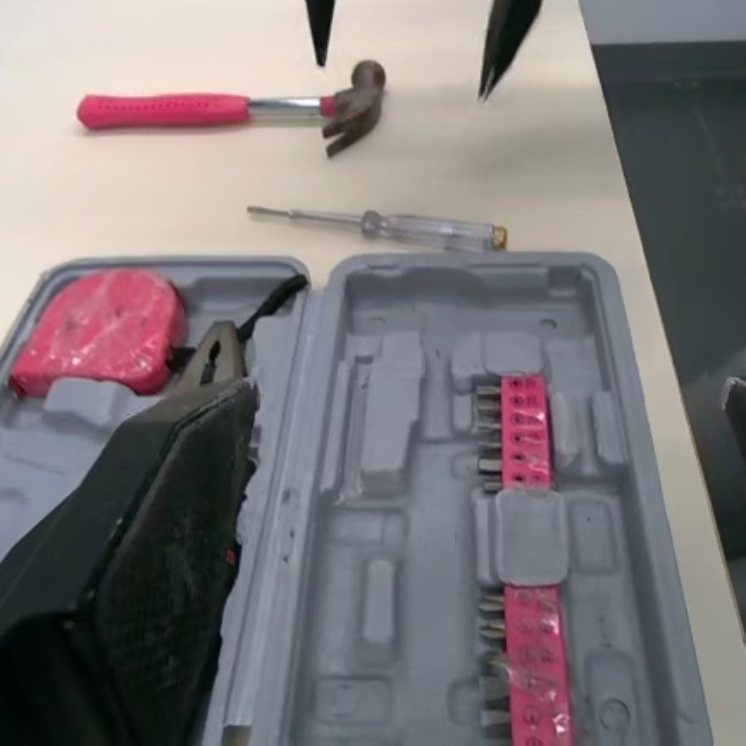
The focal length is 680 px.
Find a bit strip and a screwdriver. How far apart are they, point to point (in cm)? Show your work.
Bit strip: at (526, 441), depth ≈ 23.2 cm
Screwdriver: at (379, 224), depth ≈ 32.3 cm
Offset in the image plane ≈ 10.6 cm
Depth offset = 32.3 − 23.2 = 9.1 cm
Total distance = √(offset in the image plane² + depth offset²) = √(10.6² + 9.1²) = 14.0 cm
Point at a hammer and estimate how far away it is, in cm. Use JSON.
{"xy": [231, 104], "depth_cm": 38.3}
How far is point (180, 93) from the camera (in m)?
0.42
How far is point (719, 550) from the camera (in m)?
0.22
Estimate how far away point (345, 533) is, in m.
0.22
